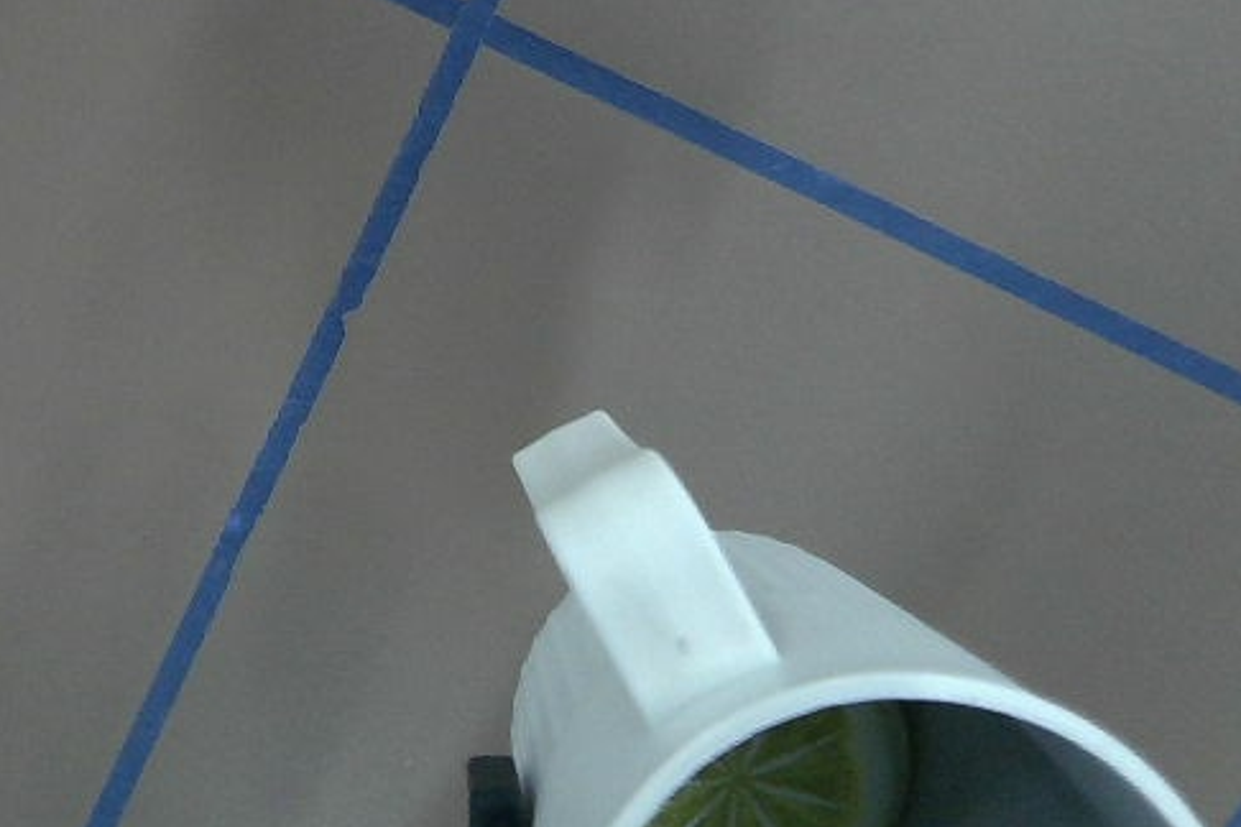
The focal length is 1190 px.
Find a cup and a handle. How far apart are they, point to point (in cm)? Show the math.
Cup: pixel (693, 636), depth: about 14.6 cm
Handle: pixel (649, 573), depth: about 15.3 cm
Offset across the image: about 0.8 cm
Depth offset = 15.3 - 14.6 = 0.7 cm
Straight-line distance = sqrt(offset across the image^2 + depth offset^2) = sqrt(0.8^2 + 0.7^2) = 1.1 cm
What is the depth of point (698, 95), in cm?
37.6
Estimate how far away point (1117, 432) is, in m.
0.408
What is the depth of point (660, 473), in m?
0.158
